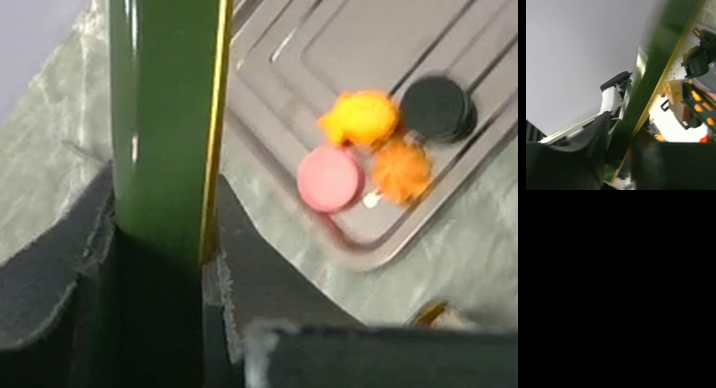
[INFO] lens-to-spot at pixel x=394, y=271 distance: 0.502 meters
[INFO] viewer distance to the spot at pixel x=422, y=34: 0.528 meters
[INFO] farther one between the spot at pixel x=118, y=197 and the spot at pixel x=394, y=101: the spot at pixel x=394, y=101
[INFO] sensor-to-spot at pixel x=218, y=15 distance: 0.091 meters
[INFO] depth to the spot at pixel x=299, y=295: 0.087 meters
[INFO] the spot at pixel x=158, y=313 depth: 0.107 meters
